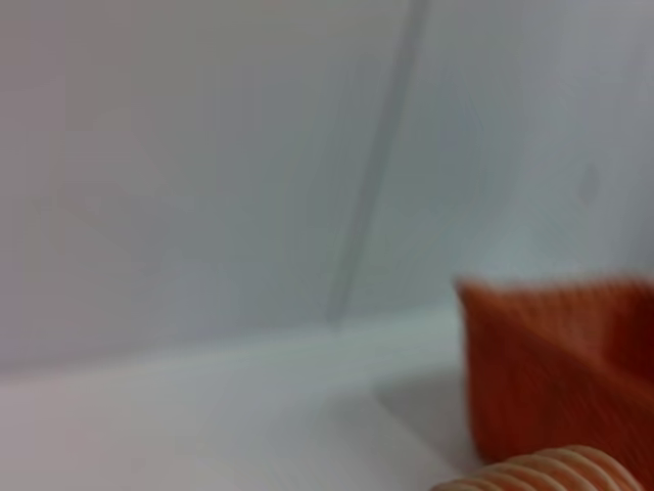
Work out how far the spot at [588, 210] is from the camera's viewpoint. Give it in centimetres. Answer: 75.2
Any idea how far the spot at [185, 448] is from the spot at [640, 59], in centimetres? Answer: 61.9
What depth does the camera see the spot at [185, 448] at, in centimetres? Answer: 36.8
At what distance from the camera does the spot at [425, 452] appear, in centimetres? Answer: 43.2
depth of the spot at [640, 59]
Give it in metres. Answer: 0.681
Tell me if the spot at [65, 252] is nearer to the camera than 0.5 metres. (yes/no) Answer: Yes.
